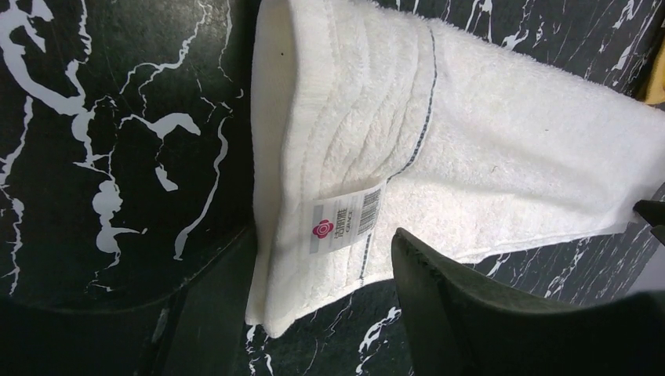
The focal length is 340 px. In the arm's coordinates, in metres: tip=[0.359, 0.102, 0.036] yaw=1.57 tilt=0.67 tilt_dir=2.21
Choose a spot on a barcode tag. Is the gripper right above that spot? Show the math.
Barcode tag: pixel (345, 215)
Spot straight below the gripper: (321, 233)
Gap right in the image ≈ 0.011 m
Gap up in the image ≈ 0.008 m
Image right, in the arm's axes = (cos(yaw), sin(yaw)) = (cos(1.57), sin(1.57)) = (0.001, 1.000)
Image up, in the arm's axes = (-sin(yaw), cos(yaw)) = (-1.000, 0.001)
Move = gap right × image right + gap up × image up = 0.011 × (0.001, 1.000) + 0.008 × (-1.000, 0.001) = (-0.008, 0.011) m
Goal = tip + move = (0.359, 0.102) + (-0.008, 0.011) = (0.351, 0.113) m
Distance to move = √((-0.008)² + 0.011²) = 0.014 m
Lined up (within 0.02 m)? 0.014 < 0.02, so yes
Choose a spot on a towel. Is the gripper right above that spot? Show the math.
Towel: pixel (514, 156)
Spot straight below the gripper: (321, 233)
Gap right in the image ≈ 0.152 m
Gap up in the image ≈ 0.002 m
Image right, in the arm's axes = (cos(yaw), sin(yaw)) = (cos(1.57), sin(1.57)) = (0.001, 1.000)
Image up, in the arm's axes = (-sin(yaw), cos(yaw)) = (-1.000, 0.001)
Move = gap right × image right + gap up × image up = 0.152 × (0.001, 1.000) + 0.002 × (-1.000, 0.001) = (-0.002, 0.152) m
Goal = tip + move = (0.359, 0.102) + (-0.002, 0.152) = (0.357, 0.254) m
Distance to move = √((-0.002)² + 0.152²) = 0.152 m
Lined up (within 0.02 m)? 0.152 ≥ 0.02, so no
